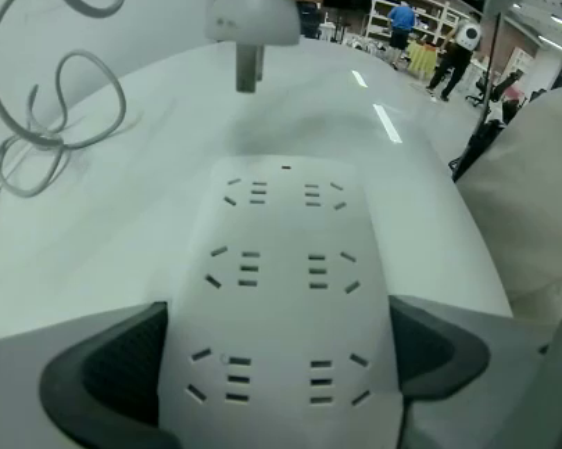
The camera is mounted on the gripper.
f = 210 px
1. Work out how far the power strip seen at (282, 255) is from the camera's viewpoint. (Unit: mm)
91
2. Where along the depth axis is the point at (428, 178), counting from the camera, in mm?
166
3. Determine whether the point at (106, 139) or the point at (319, 273) is closer to the camera.
point at (319, 273)
4. What depth does the camera see the point at (210, 58) at, in mm?
306
